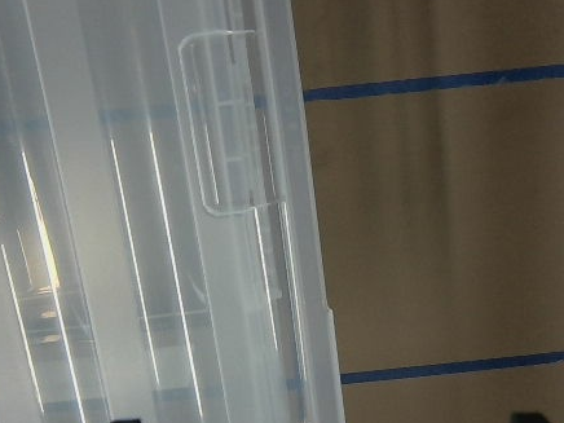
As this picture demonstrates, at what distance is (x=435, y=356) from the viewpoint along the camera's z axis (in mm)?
510

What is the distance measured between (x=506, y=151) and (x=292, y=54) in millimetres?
252

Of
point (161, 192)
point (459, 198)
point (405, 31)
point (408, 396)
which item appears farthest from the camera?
point (408, 396)

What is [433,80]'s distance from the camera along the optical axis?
458mm

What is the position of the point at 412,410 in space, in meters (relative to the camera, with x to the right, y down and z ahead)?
(0.113, 0.174, 0.524)

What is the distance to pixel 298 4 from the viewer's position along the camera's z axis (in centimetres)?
44.3

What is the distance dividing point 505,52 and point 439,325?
0.224 m

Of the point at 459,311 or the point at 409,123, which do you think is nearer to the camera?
the point at 409,123

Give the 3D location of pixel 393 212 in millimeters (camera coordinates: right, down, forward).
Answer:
(89, 1, 480)

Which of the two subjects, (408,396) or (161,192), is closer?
(161,192)

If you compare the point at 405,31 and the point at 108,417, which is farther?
the point at 405,31

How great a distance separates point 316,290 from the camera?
315 mm

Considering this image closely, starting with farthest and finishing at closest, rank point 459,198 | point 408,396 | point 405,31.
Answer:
point 408,396 → point 459,198 → point 405,31

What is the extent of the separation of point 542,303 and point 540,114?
0.513ft

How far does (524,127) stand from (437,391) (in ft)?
0.766

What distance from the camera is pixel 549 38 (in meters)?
0.454

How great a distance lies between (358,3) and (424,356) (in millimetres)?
291

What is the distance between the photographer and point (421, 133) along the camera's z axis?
46.7cm

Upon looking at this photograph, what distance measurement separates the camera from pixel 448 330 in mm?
504

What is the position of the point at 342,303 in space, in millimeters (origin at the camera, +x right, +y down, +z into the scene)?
(50, 76, 496)

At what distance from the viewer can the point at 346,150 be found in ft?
1.534

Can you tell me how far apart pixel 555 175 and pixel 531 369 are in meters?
0.170

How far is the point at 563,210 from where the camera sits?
0.483 metres
